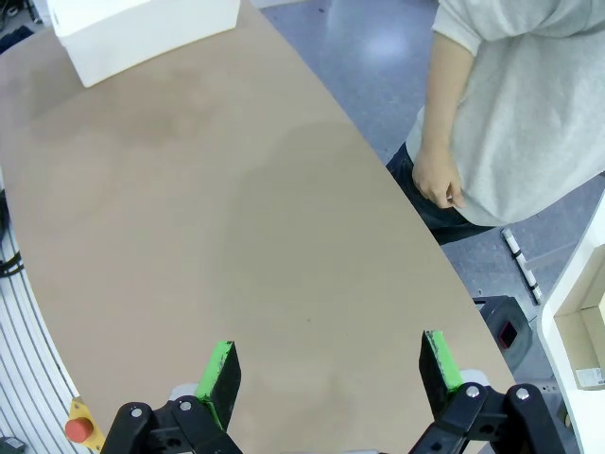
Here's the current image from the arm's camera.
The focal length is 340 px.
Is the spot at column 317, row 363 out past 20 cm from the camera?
yep
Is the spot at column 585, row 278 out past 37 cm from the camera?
yep
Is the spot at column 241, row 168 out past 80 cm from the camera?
nope
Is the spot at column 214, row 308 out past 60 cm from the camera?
nope
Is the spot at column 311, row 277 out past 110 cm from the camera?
nope
